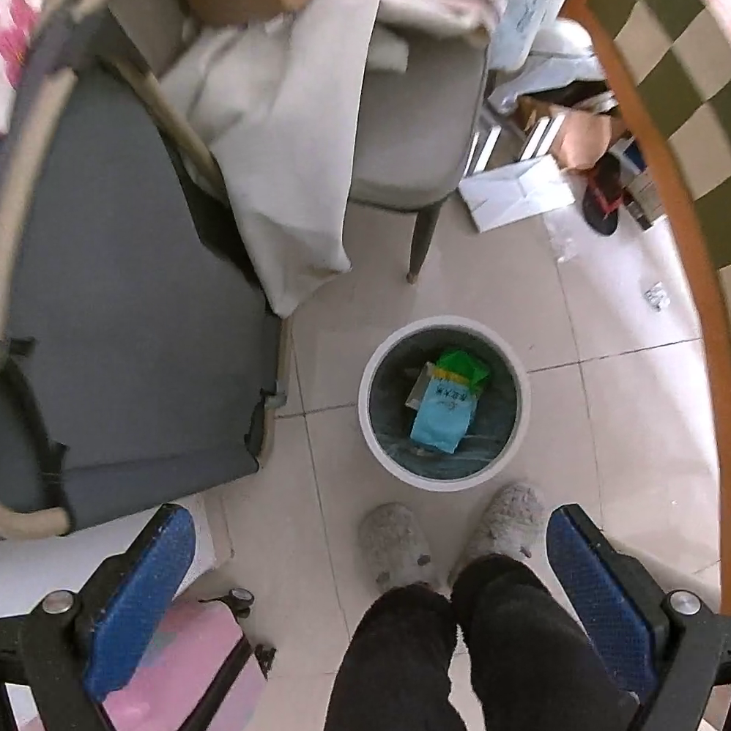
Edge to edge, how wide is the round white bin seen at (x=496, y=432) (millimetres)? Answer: Approximately 251 millimetres
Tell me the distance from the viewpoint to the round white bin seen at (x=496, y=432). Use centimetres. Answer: Approximately 67.6 centimetres
